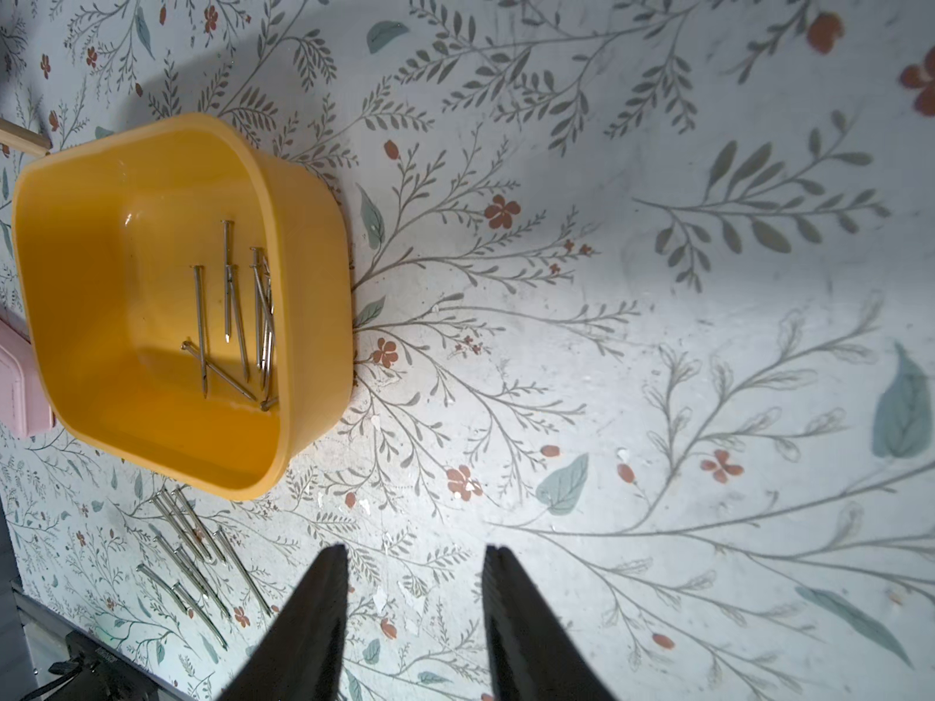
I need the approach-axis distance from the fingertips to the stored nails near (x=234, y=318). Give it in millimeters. Around 185 millimeters
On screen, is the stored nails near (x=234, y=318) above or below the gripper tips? Above
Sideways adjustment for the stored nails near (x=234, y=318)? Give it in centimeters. Left by 12.9 centimeters
